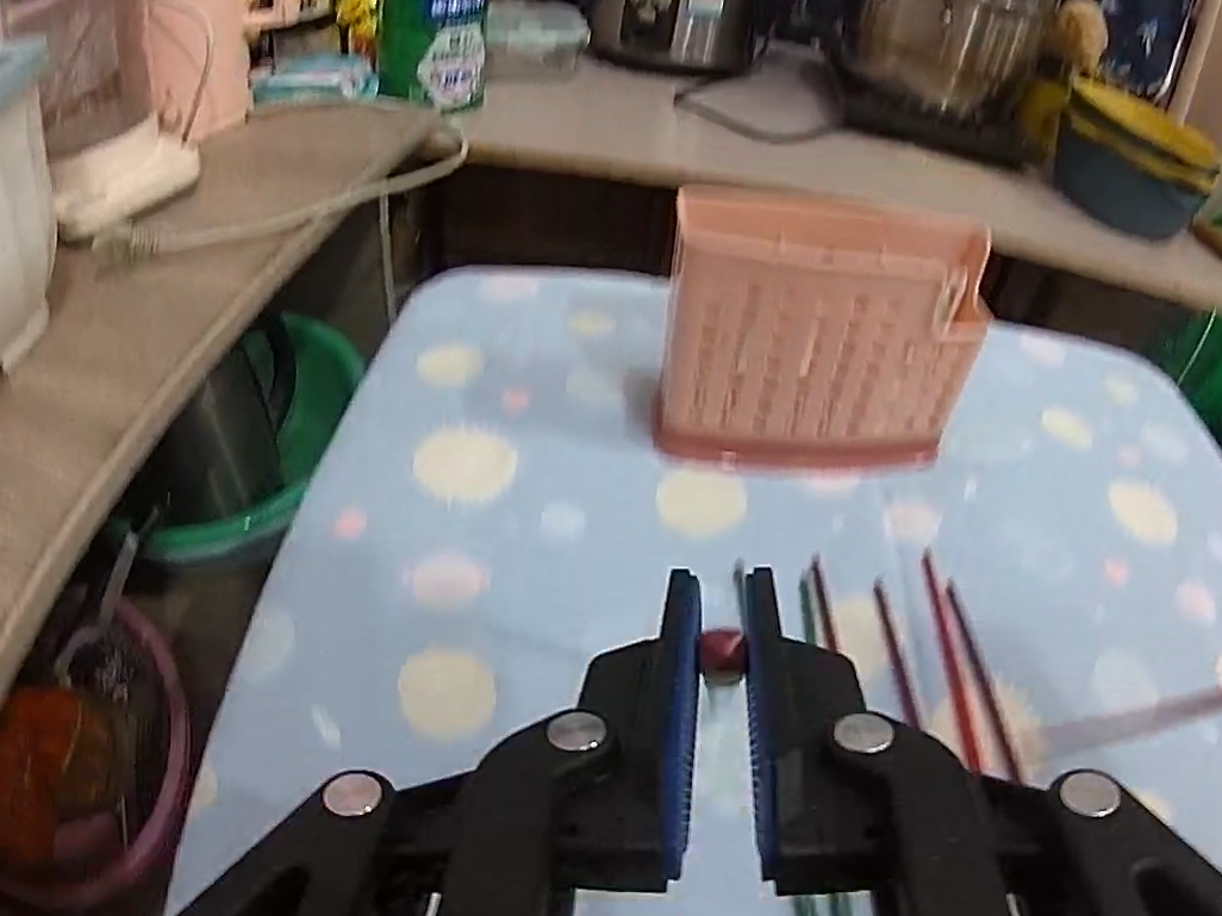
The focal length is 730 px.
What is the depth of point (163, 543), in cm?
46.9
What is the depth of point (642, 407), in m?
0.467
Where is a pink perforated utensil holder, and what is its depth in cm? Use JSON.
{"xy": [823, 326], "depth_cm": 38.1}
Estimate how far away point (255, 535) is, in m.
0.513
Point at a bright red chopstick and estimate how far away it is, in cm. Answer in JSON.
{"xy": [942, 622], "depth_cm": 36.4}
